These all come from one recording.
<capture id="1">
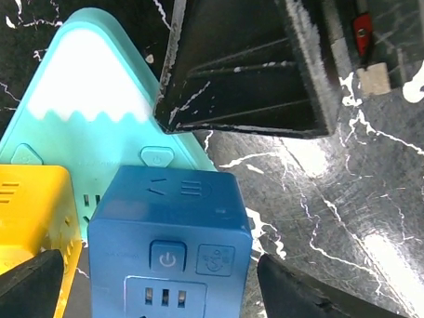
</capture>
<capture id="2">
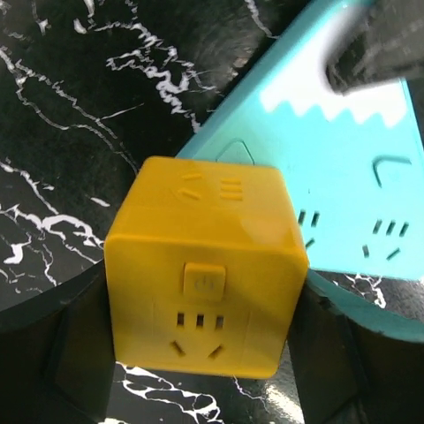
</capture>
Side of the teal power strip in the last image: right.
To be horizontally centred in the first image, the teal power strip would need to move right.
